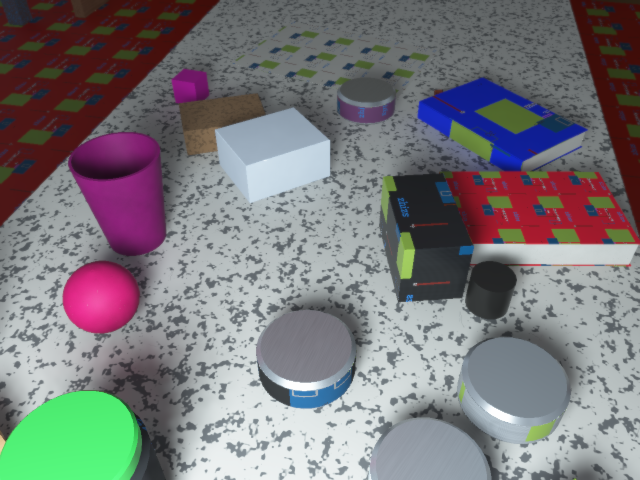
**depth from camera for the ball @ (101,297)**
Approx. 500 millimetres.

**camera to the book @ (542,218) distance pls**
Approx. 615 millimetres.

**the depth at the box @ (215,117)?**
Approx. 769 millimetres.

**How far apart, point to point, are the book @ (542,218) and the spot at (269,5)?**
Approx. 801 millimetres.

**Estimate depth: the cylinder @ (490,289).**
Approx. 530 millimetres.

**Pick the farther one: the spot at (269,5) or the spot at (554,383).**
The spot at (269,5).

**In this picture, how far from the camera is the spot at (275,176)?**
Approx. 684 millimetres.

**What's the camera depth reading for the spot at (312,400)?**
Approx. 468 millimetres.

